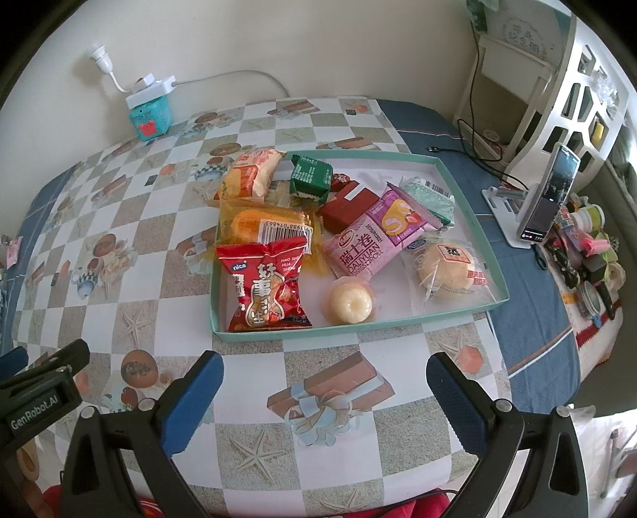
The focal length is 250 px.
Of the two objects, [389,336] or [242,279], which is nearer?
[242,279]

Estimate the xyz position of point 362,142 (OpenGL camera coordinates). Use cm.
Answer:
(6.4, 22.5, -35.2)

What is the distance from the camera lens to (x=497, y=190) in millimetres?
304

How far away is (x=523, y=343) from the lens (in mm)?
213

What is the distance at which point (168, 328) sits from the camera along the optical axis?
20.5 cm

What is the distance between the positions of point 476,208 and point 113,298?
1.666ft

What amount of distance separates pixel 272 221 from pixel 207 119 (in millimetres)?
407

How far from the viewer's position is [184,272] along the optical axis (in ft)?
0.769

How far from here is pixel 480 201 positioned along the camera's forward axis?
0.314 m

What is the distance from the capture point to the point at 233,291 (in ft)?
0.728

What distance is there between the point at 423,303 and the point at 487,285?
0.301 ft

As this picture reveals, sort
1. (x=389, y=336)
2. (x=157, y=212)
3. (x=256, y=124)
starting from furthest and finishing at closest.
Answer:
(x=256, y=124), (x=157, y=212), (x=389, y=336)

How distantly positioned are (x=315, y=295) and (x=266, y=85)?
0.493m

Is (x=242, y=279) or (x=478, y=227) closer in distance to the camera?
(x=242, y=279)

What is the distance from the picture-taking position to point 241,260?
180 millimetres

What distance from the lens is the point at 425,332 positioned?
21.8 centimetres

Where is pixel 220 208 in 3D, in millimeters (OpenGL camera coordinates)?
(-95, 67, -208)

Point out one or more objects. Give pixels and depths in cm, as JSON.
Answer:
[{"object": "red peanut bag", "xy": [265, 293], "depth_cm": 17.3}, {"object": "orange cake pack", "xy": [267, 227], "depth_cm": 19.9}, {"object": "teal tray", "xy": [469, 217], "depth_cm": 26.4}, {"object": "pink Swiss roll pack", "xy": [378, 235], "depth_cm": 20.4}, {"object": "round jelly", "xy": [350, 305], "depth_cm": 18.2}, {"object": "green pack", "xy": [311, 177], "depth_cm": 23.3}]
